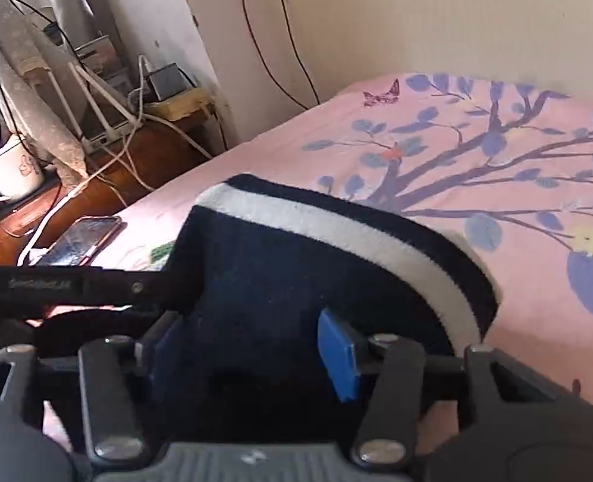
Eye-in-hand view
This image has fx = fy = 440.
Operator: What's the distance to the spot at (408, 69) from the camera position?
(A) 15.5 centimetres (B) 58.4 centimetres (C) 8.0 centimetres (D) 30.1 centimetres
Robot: (B)
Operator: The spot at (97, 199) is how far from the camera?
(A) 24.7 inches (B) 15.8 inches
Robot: (A)
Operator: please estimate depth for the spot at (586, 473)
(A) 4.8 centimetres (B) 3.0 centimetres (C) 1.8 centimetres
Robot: (A)
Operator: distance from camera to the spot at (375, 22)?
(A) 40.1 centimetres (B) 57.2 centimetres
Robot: (B)
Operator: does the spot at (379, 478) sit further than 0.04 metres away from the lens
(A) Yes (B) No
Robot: (A)
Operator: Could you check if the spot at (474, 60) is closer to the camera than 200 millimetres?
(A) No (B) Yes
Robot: (A)
